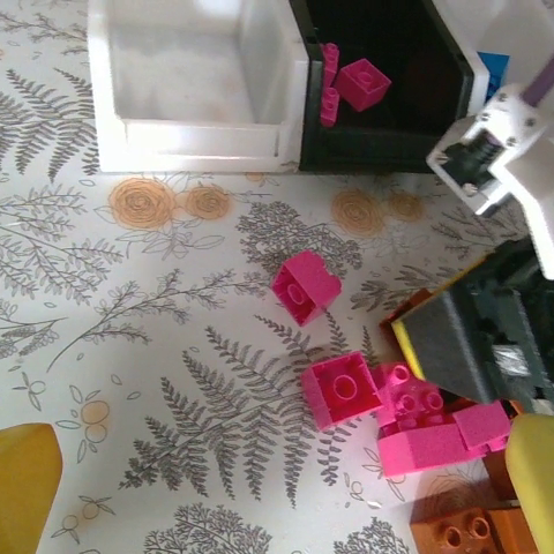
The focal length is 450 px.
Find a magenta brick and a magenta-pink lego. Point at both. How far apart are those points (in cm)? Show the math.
Magenta brick: at (337, 386), depth ≈ 23.4 cm
Magenta-pink lego: at (305, 287), depth ≈ 24.5 cm
Difference across the image ≈ 5.3 cm
Depth difference = 24.5 - 23.4 = 1.1 cm
Distance = sqrt(difference across the image^2 + depth difference^2) = sqrt(5.3^2 + 1.1^2) = 5.4 cm
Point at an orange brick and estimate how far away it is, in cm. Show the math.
Location: (463, 531)
Edges: (412, 530), (491, 530)
Span in pixels = 491 - 412 = 79 px
True span ≈ 3.7 cm
Distance from the camera = focal length * true span / span in pixels = 450 * 3.7 / 79 = 21.1 cm
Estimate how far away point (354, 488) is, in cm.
23.2
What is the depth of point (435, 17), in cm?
32.5
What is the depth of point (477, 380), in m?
0.20
